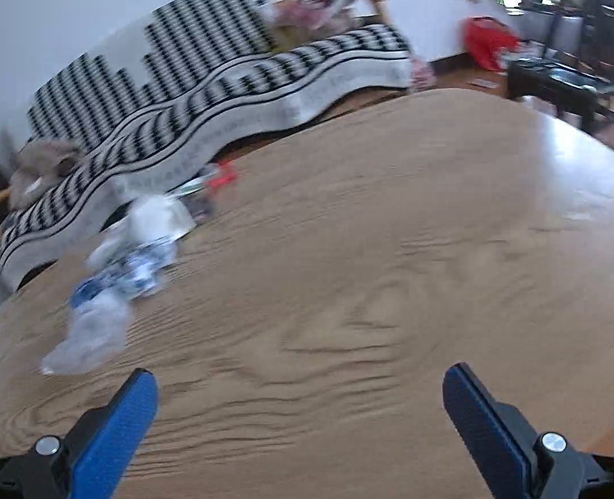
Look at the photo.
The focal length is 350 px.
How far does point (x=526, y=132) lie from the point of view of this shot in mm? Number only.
330
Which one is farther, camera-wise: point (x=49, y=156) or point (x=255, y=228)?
point (x=49, y=156)
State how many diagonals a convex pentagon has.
A convex pentagon has five diagonals.
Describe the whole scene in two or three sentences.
A wood-grain table with a rounded edge fills most of the view, with a few crumpled white, clear and blue-and-white items near its left edge. Behind it is a seat draped with a black-and-white patterned cover, and a red item and a dark chair or stool are at the upper right. Two blue-padded gripper fingers reach in from the bottom corners.
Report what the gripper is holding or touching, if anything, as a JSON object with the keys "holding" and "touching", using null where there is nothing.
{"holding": null, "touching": null}
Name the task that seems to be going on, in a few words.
Possibly clearing a tabletop
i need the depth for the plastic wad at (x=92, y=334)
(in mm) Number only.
285
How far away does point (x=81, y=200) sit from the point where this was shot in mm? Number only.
932
